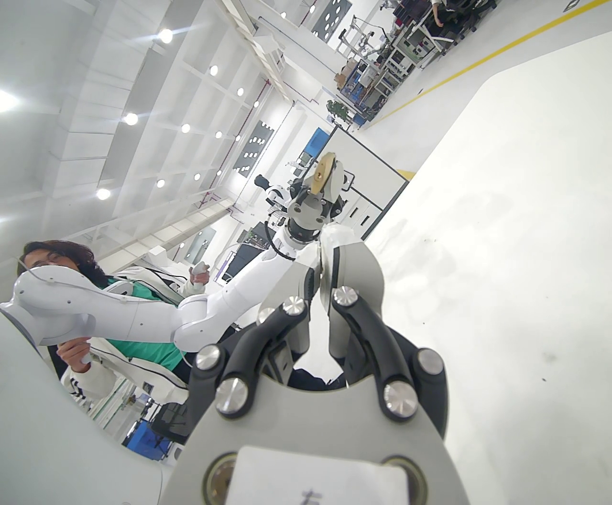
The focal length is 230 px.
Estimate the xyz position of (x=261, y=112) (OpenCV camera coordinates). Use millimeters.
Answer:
(-1188, -3550, 6073)

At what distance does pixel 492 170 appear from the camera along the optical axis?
1.018ft

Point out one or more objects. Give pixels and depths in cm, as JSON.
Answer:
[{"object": "lock", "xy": [327, 168], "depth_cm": 29.8}]

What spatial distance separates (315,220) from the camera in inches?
13.81

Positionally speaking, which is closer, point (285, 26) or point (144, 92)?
point (144, 92)

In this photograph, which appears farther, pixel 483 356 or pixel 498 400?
pixel 483 356

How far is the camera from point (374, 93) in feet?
18.585

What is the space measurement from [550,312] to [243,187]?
6.500 m

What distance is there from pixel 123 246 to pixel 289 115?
5173mm

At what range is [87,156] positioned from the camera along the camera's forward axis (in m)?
3.082

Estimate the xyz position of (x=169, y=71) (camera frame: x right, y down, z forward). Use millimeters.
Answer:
(-2219, -2797, 3497)

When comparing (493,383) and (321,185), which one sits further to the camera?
(321,185)

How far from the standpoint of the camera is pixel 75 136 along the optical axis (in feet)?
9.069

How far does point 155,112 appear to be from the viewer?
3737 mm

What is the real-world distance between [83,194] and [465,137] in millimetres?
4853

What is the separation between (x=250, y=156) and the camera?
628.2 centimetres

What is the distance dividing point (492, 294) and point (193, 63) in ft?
17.425

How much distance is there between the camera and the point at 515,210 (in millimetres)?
242
